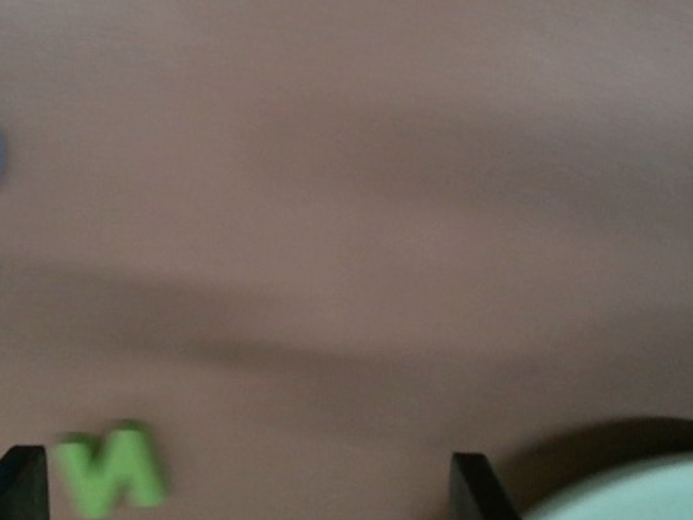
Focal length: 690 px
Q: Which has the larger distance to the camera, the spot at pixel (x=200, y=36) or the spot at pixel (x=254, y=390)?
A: The spot at pixel (x=254, y=390)
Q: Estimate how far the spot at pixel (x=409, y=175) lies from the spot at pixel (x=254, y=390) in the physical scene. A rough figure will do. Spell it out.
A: Nine centimetres
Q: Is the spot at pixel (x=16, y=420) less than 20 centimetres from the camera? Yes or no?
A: No
